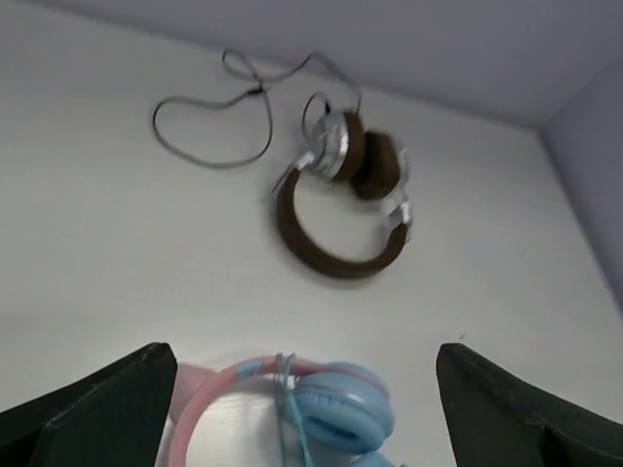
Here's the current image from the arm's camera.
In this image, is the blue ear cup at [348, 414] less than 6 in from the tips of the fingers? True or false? False.
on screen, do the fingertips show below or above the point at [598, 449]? Above.
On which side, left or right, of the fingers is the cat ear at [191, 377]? left
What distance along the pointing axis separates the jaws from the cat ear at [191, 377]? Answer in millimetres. 128
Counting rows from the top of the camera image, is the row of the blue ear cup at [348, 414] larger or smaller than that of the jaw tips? Larger.
